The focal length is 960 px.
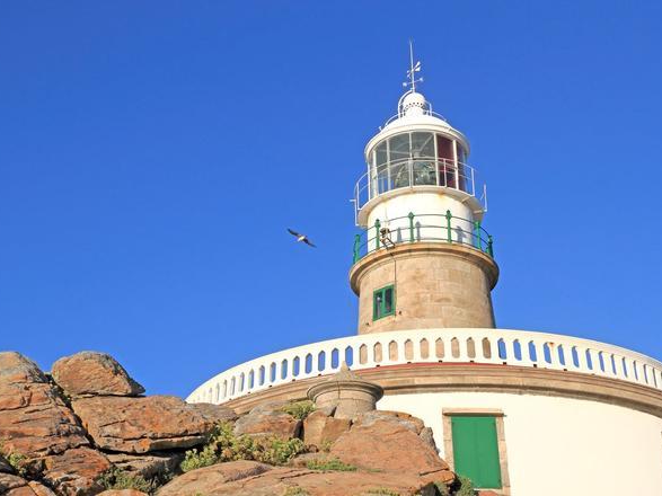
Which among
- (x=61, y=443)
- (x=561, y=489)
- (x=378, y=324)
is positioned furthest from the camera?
(x=378, y=324)

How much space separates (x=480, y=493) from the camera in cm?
1865

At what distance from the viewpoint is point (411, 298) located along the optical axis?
2658 cm

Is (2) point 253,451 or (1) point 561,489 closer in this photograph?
(2) point 253,451

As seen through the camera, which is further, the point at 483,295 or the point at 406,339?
the point at 483,295

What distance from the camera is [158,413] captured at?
15.2 metres

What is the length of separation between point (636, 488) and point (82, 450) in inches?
480

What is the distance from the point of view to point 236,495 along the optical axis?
42.1ft

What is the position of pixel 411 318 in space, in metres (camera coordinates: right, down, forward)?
(2.19, 1.92, 26.22)

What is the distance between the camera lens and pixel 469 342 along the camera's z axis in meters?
21.6

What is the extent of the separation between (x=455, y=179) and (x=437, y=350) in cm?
925

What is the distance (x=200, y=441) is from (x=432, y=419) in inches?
259

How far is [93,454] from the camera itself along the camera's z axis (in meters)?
13.8

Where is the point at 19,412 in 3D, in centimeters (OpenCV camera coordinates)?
(-464, 245, 1425)

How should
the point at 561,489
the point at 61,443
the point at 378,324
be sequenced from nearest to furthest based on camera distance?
the point at 61,443
the point at 561,489
the point at 378,324

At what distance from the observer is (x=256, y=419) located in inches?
659

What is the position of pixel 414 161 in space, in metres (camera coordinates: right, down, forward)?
(2.57, -2.66, 29.55)

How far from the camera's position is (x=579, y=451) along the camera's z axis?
20269mm

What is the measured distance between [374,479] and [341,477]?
0.48m

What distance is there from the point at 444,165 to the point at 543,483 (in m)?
12.3

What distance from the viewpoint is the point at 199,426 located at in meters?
15.3

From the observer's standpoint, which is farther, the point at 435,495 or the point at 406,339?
the point at 406,339

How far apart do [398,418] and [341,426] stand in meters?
1.01
